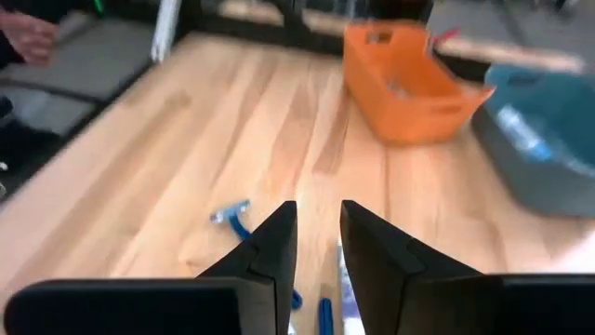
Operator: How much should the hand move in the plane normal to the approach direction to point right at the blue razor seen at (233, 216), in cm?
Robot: Left 7.1 centimeters, down 9.4 centimeters.
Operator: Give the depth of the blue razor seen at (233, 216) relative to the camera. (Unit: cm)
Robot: Approx. 29.8 centimeters.
